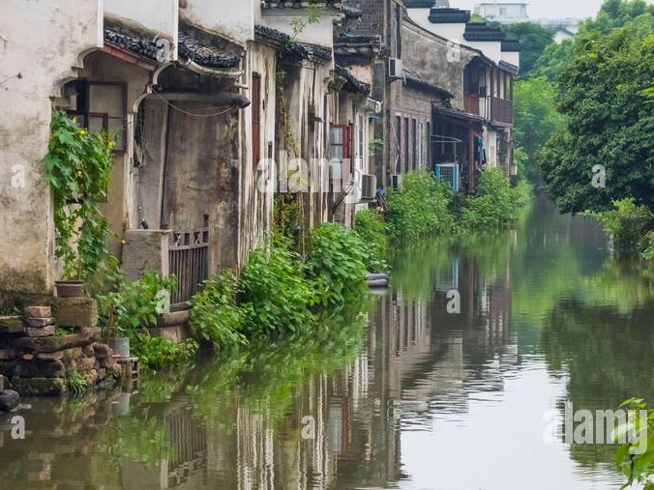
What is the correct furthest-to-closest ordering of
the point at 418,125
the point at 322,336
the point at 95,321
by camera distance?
the point at 418,125 > the point at 322,336 > the point at 95,321

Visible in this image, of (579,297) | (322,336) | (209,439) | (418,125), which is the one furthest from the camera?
(418,125)

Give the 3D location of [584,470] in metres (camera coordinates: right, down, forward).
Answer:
(2.16, 1.89, 13.79)

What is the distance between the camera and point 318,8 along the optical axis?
98.1 ft

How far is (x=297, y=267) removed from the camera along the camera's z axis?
88.0 ft

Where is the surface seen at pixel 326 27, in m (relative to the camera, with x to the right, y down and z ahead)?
(-0.01, -4.23, 31.80)

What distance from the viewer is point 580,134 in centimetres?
4103

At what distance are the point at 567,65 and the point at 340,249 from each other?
15289 mm

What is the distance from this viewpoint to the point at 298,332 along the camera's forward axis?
79.0 ft

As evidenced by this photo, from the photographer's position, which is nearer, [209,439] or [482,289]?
[209,439]

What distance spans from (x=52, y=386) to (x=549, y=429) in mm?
5105

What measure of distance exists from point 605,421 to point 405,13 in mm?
42276

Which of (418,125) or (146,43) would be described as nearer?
(146,43)

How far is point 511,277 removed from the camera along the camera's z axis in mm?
34588

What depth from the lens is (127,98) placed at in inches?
823

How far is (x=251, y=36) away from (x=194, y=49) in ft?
6.27

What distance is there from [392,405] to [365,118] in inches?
983

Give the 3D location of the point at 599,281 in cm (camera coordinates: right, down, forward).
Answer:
(548, 74, 3307)

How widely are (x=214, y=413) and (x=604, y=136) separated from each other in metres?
25.5

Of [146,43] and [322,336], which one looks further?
[322,336]

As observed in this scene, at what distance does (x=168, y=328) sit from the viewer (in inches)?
808

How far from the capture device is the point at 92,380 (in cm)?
1765

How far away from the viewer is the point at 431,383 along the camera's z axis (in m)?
19.0
